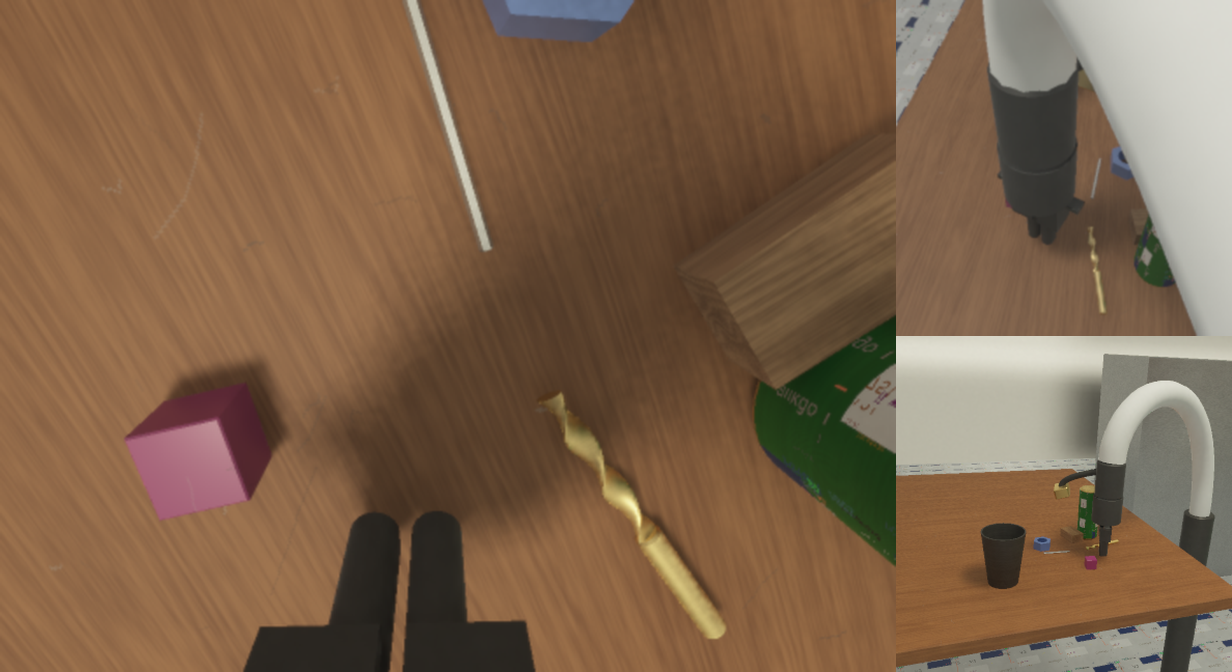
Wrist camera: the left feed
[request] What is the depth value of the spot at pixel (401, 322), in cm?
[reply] Its depth is about 15.2 centimetres.
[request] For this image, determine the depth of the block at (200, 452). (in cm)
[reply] It's roughly 13.5 centimetres from the lens.
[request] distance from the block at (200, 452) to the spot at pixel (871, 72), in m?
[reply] I'd say 0.187 metres.
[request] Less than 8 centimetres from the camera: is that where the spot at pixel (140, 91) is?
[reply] No
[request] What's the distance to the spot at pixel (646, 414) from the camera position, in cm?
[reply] Roughly 16.3 centimetres from the viewpoint.
